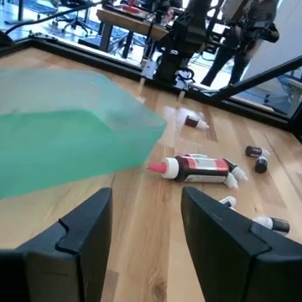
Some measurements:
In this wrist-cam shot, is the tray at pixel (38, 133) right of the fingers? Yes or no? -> no
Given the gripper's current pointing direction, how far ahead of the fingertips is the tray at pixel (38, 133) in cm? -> Looking down the gripper's axis, the fingertips are behind the tray at pixel (38, 133) by 27.7 centimeters.
